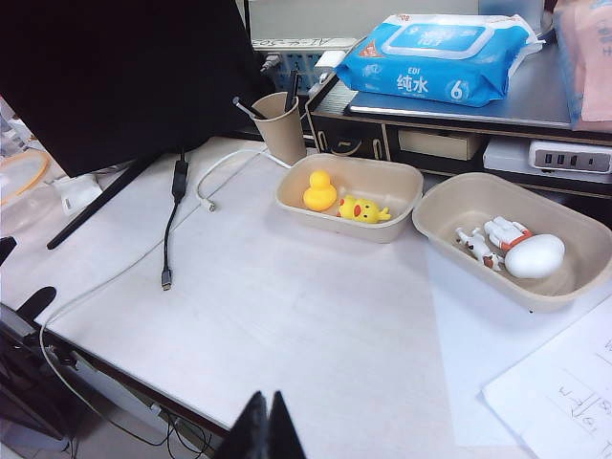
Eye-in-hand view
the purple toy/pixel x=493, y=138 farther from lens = not found
pixel x=250, y=315 camera depth = 19.6 inches
white table in frame = Y
sensor-to-tan paper cup distance = 24.6 inches
pixel x=181, y=273 camera distance = 22.5 inches
